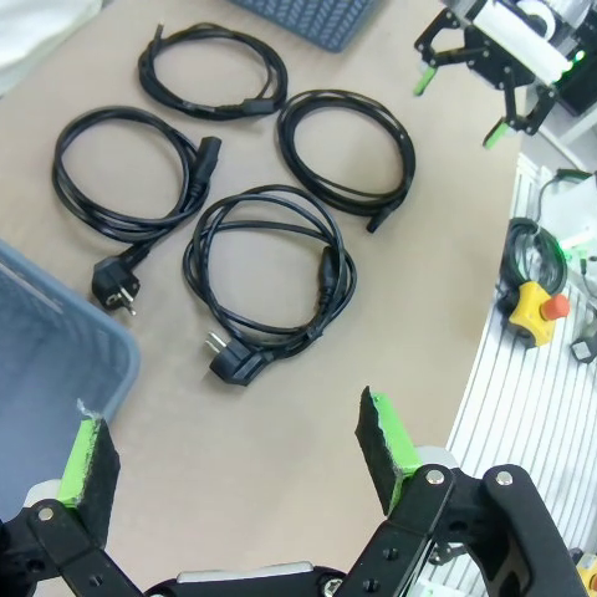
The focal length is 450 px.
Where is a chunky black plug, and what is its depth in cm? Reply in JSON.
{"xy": [115, 285], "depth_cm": 35.6}
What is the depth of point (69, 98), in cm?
42.9
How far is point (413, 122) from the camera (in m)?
0.531
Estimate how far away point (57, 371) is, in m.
0.355
